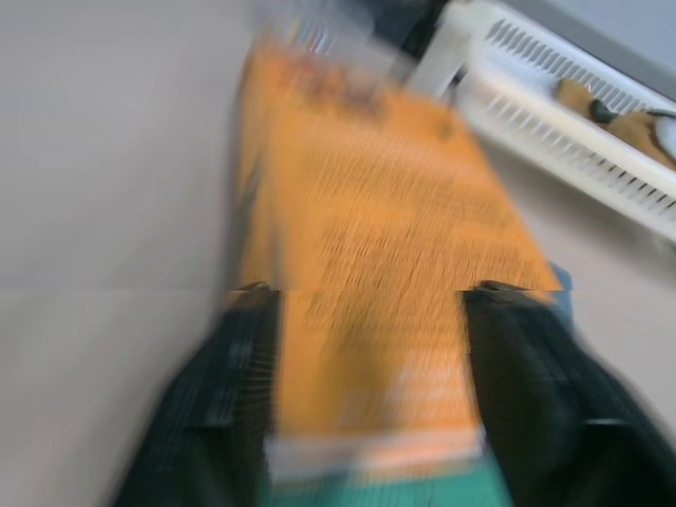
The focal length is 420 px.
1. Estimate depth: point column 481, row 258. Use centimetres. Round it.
17 cm
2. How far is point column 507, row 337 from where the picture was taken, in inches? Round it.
3 in
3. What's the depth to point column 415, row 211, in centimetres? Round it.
18 cm
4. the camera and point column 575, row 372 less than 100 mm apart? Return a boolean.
true
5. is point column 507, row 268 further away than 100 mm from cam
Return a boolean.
true
